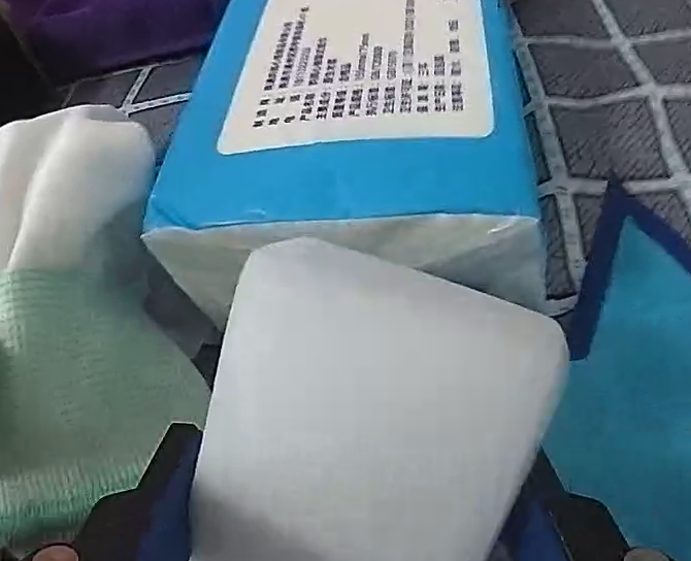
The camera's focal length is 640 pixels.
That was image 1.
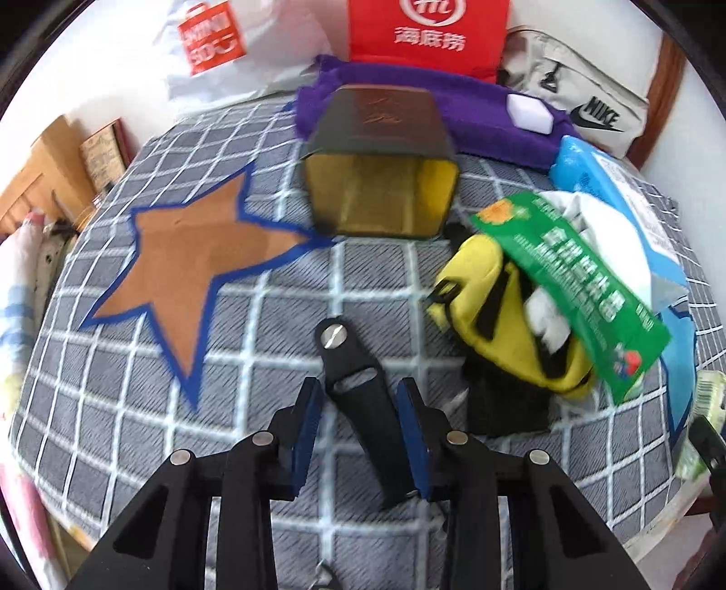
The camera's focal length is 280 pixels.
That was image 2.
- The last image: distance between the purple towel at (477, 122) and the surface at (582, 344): 20.2 centimeters
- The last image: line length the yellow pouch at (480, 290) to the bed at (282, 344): 9.6 centimeters
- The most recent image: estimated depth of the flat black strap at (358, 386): 12.0 centimeters
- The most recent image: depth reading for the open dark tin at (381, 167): 12.0 centimeters
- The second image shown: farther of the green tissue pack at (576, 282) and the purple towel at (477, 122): The purple towel
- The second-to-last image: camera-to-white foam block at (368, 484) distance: 9.6 centimeters
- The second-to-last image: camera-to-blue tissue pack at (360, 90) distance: 14.6 centimeters
